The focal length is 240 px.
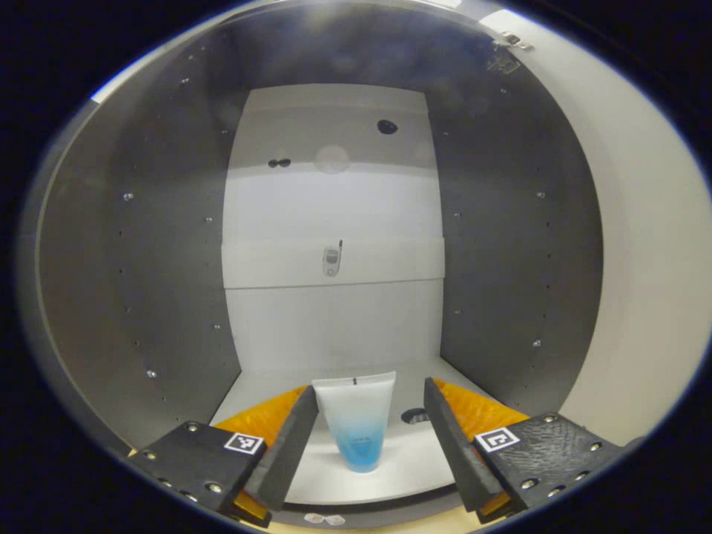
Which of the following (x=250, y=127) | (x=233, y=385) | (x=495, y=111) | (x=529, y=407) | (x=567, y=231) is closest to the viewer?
(x=567, y=231)

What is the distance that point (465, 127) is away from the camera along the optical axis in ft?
0.909

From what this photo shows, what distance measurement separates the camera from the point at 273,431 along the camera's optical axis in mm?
81

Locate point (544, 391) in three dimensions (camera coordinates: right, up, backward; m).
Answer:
(0.197, -0.149, -0.155)

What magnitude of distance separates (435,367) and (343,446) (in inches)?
11.37

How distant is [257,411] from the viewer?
0.319ft

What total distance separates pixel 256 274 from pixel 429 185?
0.353 m

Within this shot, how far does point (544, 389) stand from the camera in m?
0.157

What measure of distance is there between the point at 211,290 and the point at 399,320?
317 millimetres

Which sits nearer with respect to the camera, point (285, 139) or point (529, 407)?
point (529, 407)

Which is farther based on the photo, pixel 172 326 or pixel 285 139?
pixel 285 139

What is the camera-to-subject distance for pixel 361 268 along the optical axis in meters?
0.388

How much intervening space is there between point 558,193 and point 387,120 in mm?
375

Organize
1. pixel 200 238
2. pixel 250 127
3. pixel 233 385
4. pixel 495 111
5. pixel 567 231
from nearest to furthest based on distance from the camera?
pixel 567 231 < pixel 495 111 < pixel 200 238 < pixel 233 385 < pixel 250 127

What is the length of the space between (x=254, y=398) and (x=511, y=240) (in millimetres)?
428

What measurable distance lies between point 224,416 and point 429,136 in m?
0.650

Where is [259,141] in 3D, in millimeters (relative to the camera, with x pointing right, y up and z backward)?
(-182, 265, -356)

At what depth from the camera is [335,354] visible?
15.32 inches

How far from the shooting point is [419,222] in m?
0.400

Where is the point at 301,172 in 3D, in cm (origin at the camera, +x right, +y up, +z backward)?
(-9.5, 18.4, -37.0)

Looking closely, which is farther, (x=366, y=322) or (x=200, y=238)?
(x=366, y=322)

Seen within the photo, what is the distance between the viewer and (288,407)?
0.108 metres

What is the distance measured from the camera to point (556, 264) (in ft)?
0.537
